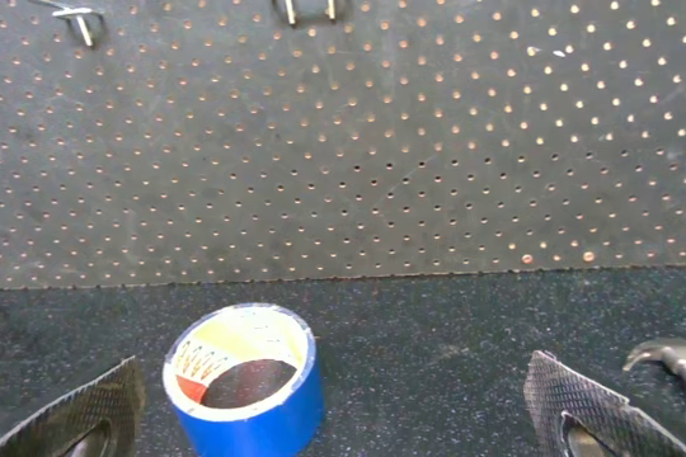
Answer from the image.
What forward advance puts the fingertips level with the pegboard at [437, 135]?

roughly 24.2 cm

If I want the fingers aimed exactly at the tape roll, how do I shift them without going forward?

7.1 cm to the left / 15.2 cm down

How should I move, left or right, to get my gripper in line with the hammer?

right

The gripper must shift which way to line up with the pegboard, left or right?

right

